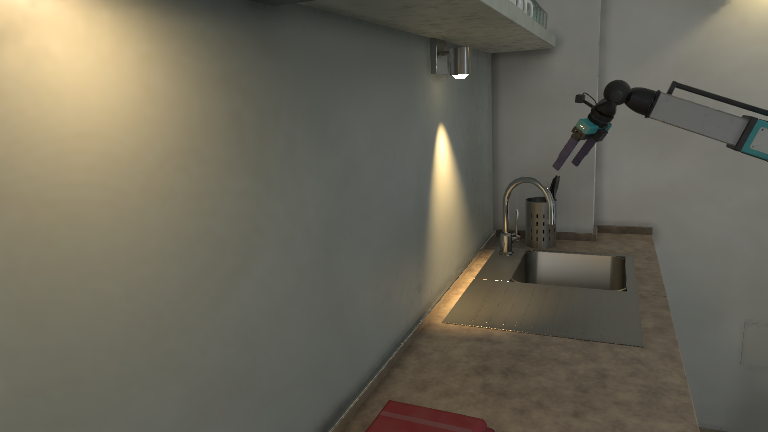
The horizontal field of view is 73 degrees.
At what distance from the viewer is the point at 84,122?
490 millimetres

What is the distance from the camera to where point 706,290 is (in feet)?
6.81

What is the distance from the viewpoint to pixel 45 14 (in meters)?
0.45

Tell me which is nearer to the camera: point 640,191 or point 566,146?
point 566,146

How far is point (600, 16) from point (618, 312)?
1217 mm

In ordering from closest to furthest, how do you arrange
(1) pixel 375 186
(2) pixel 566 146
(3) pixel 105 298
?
(3) pixel 105 298 < (1) pixel 375 186 < (2) pixel 566 146

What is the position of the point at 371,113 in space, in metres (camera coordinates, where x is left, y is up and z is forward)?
(0.026, 0.210, 1.068)

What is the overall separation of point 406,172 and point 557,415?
0.62 metres

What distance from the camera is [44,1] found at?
45.2cm

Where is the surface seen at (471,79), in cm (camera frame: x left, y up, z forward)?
(-30.1, 47.0, 179.6)

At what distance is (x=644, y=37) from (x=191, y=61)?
6.174 ft

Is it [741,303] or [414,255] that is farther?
[741,303]

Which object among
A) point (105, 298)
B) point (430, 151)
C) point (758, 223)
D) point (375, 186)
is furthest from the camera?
point (758, 223)

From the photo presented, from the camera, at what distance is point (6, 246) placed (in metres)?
0.43

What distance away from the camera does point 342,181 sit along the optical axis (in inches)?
37.92

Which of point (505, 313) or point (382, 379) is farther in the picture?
point (505, 313)

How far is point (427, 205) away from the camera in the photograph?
141.4 centimetres

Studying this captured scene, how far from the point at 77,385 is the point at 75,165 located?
20.7 cm

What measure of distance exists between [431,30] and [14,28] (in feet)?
3.13

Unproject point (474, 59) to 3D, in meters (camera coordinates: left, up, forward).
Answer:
(-0.316, 0.547, 1.824)

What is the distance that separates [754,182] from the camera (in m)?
1.93

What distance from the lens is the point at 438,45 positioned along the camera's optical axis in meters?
1.39

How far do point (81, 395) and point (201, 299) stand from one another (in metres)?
0.17
